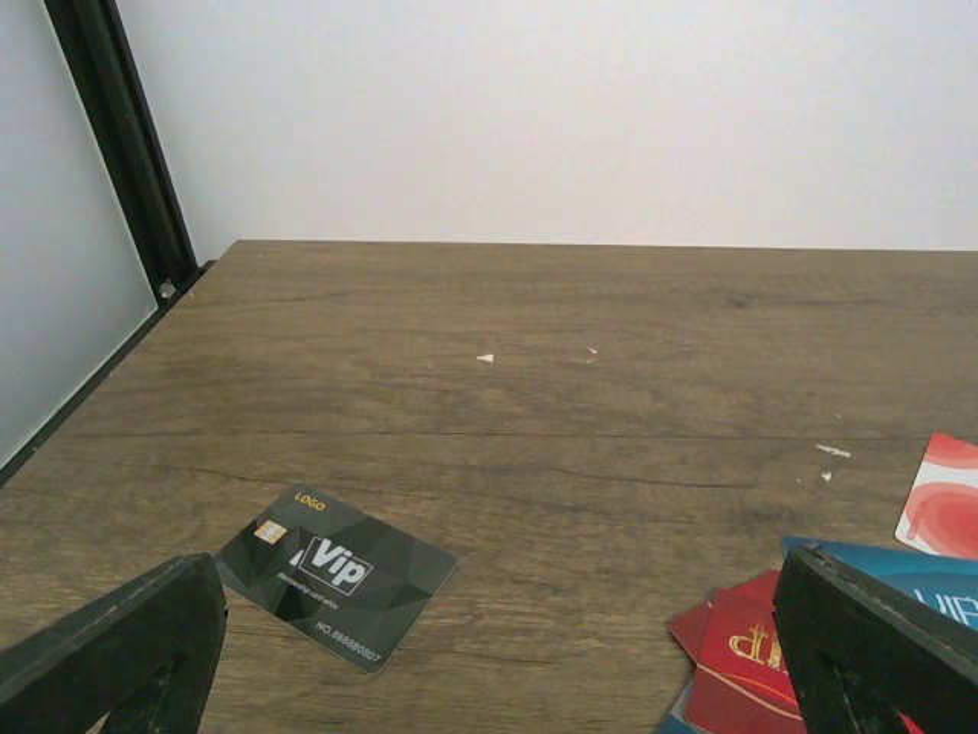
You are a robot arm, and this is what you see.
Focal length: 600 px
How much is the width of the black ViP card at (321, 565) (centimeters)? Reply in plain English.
The black ViP card at (321, 565): about 5.3 centimetres.
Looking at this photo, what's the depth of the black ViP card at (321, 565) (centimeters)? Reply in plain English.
It's 23.2 centimetres away.
